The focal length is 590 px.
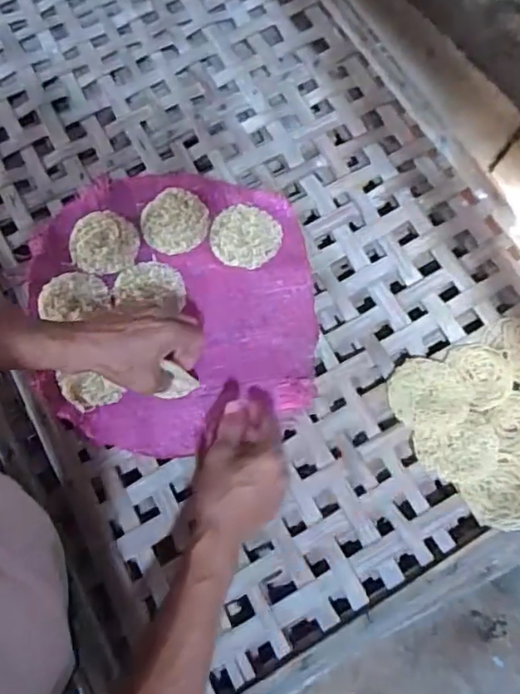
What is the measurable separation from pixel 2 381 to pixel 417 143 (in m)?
0.567

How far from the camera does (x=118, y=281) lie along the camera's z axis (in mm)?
658

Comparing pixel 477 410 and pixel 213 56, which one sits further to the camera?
pixel 213 56

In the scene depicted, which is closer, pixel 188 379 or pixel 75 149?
pixel 188 379

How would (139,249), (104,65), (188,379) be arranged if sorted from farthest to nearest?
(104,65), (139,249), (188,379)

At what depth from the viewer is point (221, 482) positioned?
1.664ft

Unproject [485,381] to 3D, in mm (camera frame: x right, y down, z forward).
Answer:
(235, 36, 654)

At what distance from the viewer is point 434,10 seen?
86.7 centimetres

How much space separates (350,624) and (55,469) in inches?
12.68

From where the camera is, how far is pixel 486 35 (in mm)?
853

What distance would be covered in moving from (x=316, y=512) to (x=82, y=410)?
0.263m

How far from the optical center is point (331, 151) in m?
0.738

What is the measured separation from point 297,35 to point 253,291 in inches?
14.37

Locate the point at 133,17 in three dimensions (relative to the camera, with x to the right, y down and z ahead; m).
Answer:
(-0.174, -0.446, 0.782)

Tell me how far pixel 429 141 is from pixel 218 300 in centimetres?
32.7

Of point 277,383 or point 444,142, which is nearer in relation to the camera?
point 277,383

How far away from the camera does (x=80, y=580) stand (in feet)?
1.823

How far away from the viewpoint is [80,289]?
25.55 inches

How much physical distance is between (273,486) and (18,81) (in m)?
0.613

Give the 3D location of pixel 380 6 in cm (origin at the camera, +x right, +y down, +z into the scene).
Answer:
(17.0, -49.3, 87.3)

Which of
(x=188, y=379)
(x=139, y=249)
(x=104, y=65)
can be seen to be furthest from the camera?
(x=104, y=65)

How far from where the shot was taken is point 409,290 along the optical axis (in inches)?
27.26

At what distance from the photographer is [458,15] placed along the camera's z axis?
86.2cm
